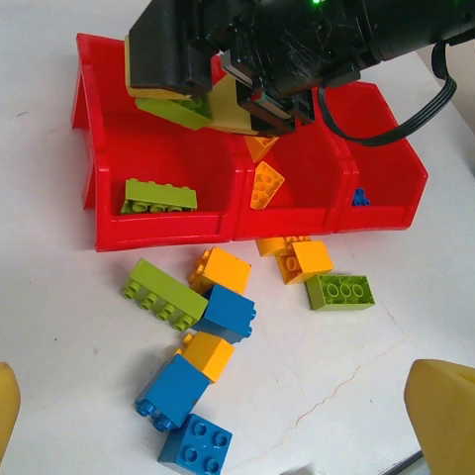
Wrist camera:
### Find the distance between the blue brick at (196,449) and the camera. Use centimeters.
24.3 cm

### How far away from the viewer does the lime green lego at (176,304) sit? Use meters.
0.296 m

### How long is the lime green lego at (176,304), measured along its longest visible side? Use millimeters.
62 mm

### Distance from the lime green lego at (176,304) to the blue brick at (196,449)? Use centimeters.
9.9 cm

